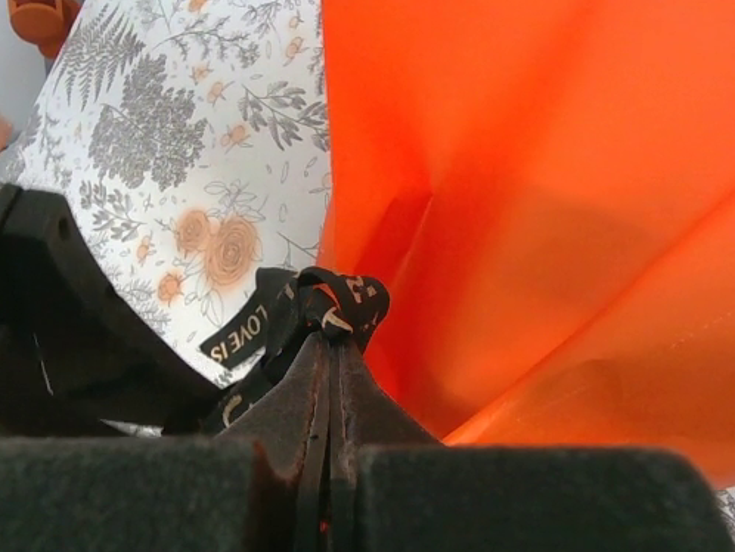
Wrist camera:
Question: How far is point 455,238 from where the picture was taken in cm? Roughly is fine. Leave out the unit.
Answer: 23

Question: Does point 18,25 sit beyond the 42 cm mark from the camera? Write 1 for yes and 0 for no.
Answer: 1

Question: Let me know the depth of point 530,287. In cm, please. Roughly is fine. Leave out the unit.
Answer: 21

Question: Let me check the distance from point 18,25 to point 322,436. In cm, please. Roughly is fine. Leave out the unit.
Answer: 67

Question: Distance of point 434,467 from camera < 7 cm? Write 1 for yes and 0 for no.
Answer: 1

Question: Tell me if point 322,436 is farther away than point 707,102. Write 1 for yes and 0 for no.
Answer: 0

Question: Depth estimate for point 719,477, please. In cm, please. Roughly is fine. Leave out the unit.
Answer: 17

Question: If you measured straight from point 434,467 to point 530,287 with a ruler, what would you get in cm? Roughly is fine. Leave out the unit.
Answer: 18

